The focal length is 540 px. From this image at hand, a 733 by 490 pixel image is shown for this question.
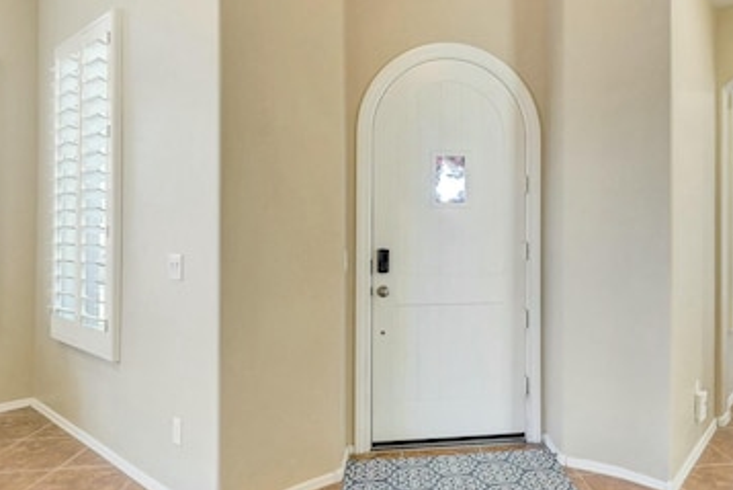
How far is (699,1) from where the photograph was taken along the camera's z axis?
2700mm

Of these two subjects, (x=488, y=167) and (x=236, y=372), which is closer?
(x=236, y=372)

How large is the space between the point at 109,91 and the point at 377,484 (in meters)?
2.35

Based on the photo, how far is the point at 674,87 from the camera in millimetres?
2353

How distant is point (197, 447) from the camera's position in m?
2.52

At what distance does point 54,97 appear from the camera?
12.2 feet

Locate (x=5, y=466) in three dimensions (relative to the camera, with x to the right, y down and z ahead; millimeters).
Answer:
(-1820, 1150, 3279)

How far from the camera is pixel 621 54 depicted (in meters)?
2.50

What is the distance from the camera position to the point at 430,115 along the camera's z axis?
3013 millimetres

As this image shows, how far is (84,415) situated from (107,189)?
1347 mm

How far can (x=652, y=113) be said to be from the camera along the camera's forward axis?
2393 mm

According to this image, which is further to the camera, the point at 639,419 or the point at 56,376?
the point at 56,376

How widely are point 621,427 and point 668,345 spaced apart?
1.64 feet

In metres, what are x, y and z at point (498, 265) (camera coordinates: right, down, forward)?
(0.77, 0.11, 3.03)

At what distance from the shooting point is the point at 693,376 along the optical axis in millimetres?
2659

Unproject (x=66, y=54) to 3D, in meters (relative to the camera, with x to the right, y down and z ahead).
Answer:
(-1.69, -1.12, 3.59)

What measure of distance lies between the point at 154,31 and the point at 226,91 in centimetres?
64

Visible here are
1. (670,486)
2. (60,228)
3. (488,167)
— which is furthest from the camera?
(60,228)

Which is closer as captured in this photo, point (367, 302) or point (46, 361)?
point (367, 302)

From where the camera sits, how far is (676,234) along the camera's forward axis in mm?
2392

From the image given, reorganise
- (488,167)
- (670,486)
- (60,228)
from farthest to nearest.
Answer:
(60,228), (488,167), (670,486)

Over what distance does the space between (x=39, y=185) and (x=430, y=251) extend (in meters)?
2.74

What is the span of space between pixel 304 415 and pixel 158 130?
147 centimetres
